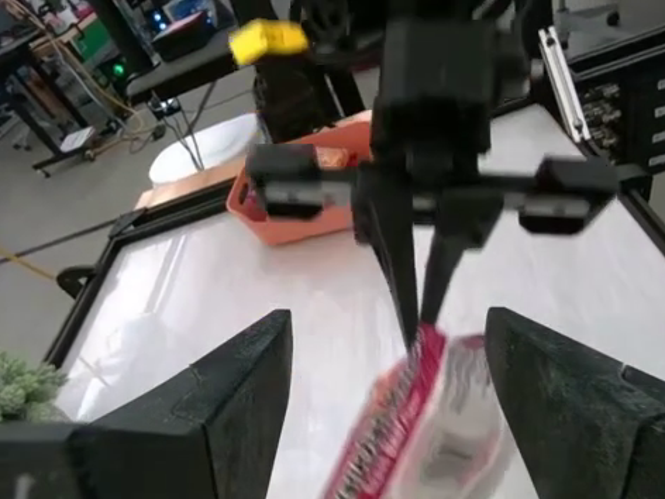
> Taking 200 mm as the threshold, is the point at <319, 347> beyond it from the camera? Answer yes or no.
Yes.
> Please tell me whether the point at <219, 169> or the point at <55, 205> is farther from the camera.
Measured from the camera, the farther of the point at <219, 169> and the point at <55, 205> is the point at <55, 205>.
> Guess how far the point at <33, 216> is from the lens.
Relative to the camera, the point at <33, 216> sits at a depth of 3699 mm.
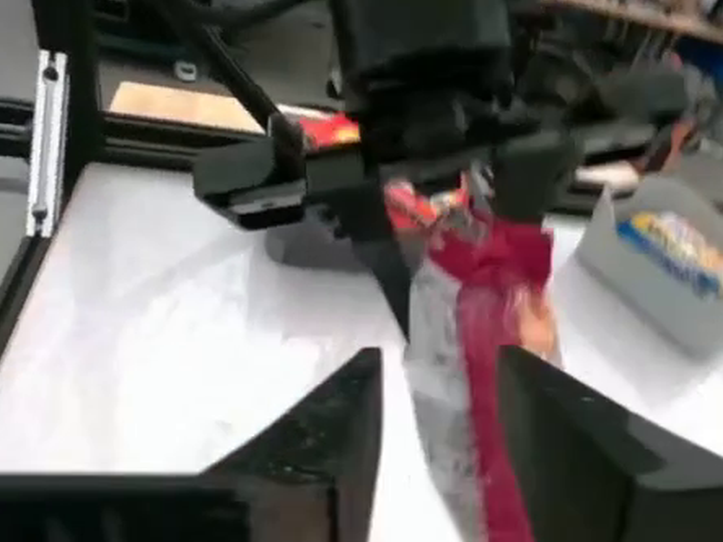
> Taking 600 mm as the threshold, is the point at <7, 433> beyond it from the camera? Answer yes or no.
No.
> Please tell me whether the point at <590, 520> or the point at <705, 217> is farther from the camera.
Measured from the camera, the farther of the point at <590, 520> and the point at <705, 217> is the point at <705, 217>.
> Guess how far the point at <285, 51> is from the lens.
Relative to the camera, the point at <285, 51> sits at a depth of 2845 mm.
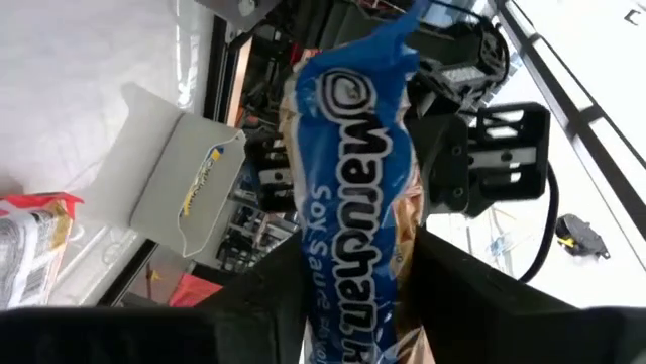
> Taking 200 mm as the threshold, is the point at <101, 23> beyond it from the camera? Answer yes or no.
Yes.
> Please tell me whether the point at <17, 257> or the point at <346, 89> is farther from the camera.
Measured from the camera, the farther of the point at <17, 257> and the point at <346, 89> is the point at <17, 257>.
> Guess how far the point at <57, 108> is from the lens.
Relative to the camera, the point at <57, 108> sits at a depth of 231 mm.
